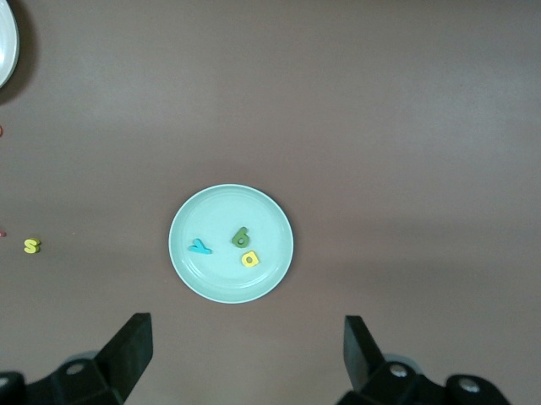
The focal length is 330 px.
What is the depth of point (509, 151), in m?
0.52
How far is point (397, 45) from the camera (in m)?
0.49
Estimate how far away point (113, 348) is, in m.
0.12
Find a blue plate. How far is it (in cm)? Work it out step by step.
Pixel: (230, 235)
Edges: (169, 243), (292, 243)
Size in pixels = 292 - 169 = 123 px
True size ~ 19.8 cm
Distance from the camera = focal length * true size / size in pixels = 330 * 19.8 / 123 = 53.1 cm
